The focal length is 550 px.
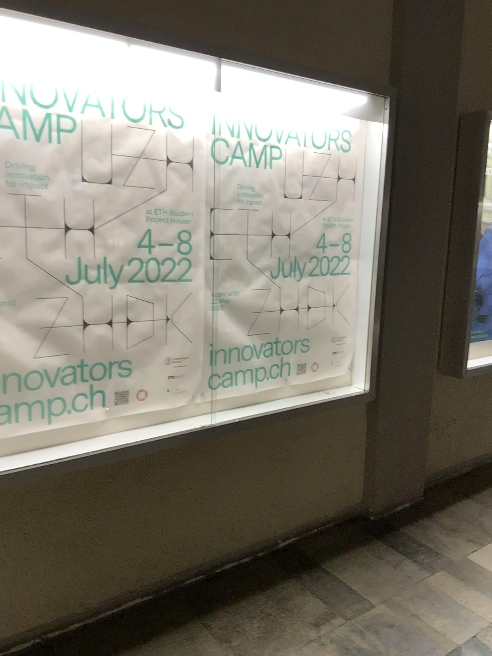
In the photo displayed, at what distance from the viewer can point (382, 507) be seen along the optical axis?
3.11m

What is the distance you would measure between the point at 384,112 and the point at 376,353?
3.89 ft

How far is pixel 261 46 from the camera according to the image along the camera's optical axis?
222 centimetres

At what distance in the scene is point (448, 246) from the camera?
3.15 metres

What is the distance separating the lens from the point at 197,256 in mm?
2178

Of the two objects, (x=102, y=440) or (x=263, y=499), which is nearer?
(x=102, y=440)

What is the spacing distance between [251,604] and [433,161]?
2.33 m

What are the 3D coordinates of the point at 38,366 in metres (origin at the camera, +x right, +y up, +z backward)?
(-0.71, -0.16, -1.88)

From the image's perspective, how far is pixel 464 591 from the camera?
2414 millimetres

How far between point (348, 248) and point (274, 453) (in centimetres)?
105

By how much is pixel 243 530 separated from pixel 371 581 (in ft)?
2.04

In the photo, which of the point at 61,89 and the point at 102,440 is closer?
the point at 61,89

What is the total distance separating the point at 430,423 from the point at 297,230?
5.45 ft

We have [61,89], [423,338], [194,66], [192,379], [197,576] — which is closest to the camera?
[61,89]

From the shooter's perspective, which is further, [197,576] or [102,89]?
[197,576]

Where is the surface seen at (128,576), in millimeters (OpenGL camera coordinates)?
(-482, -1056, -2254)

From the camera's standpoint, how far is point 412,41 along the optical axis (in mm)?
2645

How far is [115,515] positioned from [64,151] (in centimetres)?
139

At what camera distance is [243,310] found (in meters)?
2.35

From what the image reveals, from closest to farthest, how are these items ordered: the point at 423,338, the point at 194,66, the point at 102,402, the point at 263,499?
the point at 194,66, the point at 102,402, the point at 263,499, the point at 423,338

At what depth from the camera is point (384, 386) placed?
9.68 ft

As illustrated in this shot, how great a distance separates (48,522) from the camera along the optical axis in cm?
202

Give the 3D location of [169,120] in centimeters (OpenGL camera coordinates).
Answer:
(-28, 74, -202)
